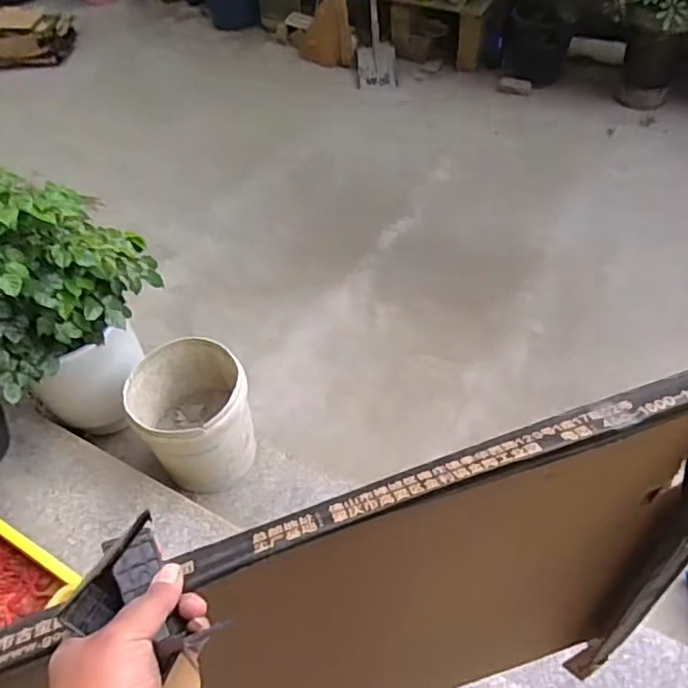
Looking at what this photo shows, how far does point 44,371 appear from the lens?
5.258ft

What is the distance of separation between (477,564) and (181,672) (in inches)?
25.38

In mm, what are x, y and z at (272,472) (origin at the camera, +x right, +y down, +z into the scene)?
(-213, 386, 1875)

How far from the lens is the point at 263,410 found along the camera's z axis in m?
2.113

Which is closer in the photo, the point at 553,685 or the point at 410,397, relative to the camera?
the point at 553,685

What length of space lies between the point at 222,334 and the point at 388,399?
75.4 centimetres

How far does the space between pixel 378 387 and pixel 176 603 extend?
1.844 meters

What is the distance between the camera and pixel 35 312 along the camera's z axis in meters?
1.484

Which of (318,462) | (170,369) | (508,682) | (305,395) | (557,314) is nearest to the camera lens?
(508,682)

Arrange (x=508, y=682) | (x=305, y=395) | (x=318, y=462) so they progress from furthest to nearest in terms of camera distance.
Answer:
1. (x=305, y=395)
2. (x=318, y=462)
3. (x=508, y=682)

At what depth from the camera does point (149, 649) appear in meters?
0.343

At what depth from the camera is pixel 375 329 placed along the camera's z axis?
2.344m

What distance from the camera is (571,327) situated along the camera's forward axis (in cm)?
240.7

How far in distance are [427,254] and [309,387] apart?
90.1cm

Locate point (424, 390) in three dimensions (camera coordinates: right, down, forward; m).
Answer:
(0.277, 0.161, 2.159)

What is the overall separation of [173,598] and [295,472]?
153.2cm

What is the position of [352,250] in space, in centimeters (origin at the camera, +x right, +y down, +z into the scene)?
(3.8, -41.4, 277.1)

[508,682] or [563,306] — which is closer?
[508,682]

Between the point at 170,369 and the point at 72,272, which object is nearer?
the point at 72,272

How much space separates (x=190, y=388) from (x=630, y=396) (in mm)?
1590

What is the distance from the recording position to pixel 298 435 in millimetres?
2058

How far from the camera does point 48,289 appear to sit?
1.463m

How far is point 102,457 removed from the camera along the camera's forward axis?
173.2 cm
